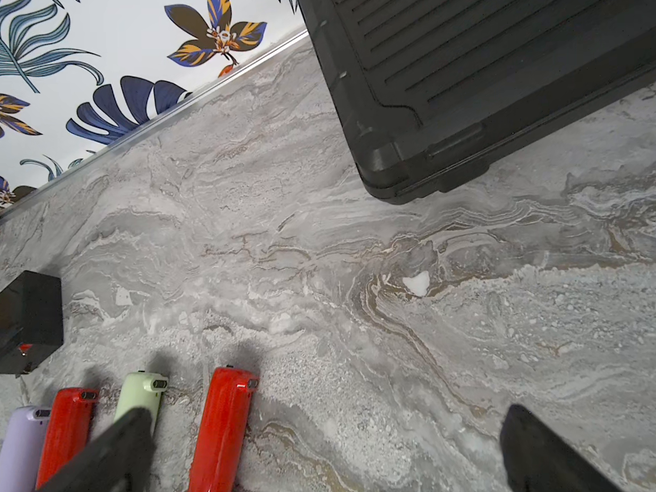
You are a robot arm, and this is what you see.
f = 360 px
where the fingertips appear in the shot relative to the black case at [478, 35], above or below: below
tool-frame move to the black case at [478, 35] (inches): 4 right, then 3 up, then 8 forward
